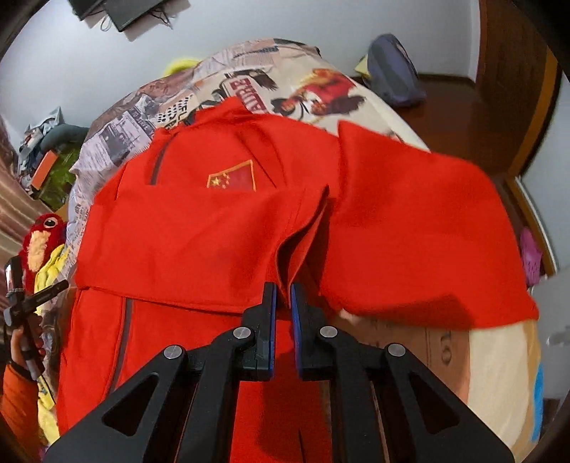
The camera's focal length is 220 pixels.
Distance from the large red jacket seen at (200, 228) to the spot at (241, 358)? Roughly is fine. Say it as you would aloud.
one hundred forty-three millimetres
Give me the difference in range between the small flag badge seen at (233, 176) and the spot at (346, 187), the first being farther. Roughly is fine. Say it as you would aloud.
fifty millimetres
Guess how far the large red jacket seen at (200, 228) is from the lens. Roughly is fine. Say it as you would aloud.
one hundred eighty-eight millimetres
